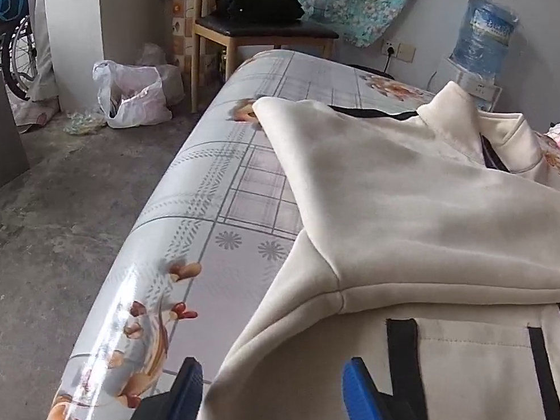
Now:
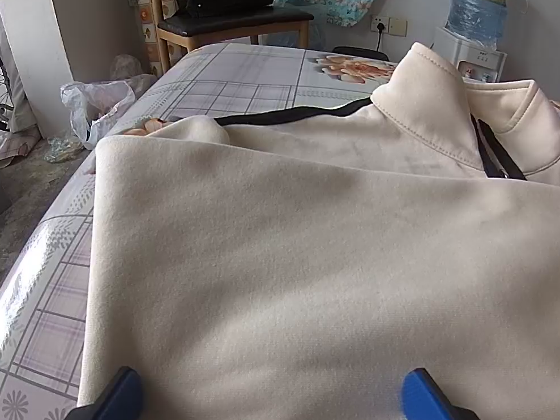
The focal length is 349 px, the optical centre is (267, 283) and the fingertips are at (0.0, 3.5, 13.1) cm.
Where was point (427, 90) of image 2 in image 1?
[455, 112]
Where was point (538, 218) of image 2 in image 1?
[518, 191]
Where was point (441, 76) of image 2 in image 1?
[465, 104]
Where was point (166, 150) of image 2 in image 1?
[318, 114]
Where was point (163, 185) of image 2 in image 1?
[319, 132]
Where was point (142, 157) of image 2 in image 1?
[303, 113]
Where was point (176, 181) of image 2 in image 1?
[324, 132]
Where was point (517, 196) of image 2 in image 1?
[506, 179]
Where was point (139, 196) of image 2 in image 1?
[309, 134]
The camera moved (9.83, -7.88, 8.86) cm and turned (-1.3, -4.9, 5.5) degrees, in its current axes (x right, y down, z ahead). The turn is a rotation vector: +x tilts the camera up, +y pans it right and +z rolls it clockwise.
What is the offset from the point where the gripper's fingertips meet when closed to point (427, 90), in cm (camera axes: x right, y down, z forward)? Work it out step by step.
In image 1: (455, 112)
Lens distortion: too large to triangulate
Depth by eye ≈ 18.3 cm
Right of the camera ≈ 10.3 cm
Down from the camera ≈ -12.5 cm
From the fingertips = (right, down, depth) - fingertips = (10.3, -12.5, 18.3) - (0.0, 3.5, 13.1) = (10.3, -16.0, 5.2) cm
Would closing now pinch that exact spot? no
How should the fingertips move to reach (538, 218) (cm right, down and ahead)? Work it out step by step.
In image 1: (518, 191)
Lens distortion: too large to triangulate
Depth by eye ≈ 13.7 cm
Right of the camera ≈ 13.9 cm
Down from the camera ≈ -3.4 cm
From the fingertips = (right, down, depth) - fingertips = (13.9, -3.4, 13.7) - (0.0, 3.5, 13.1) = (13.9, -6.9, 0.6) cm
Would closing now pinch that exact spot? no
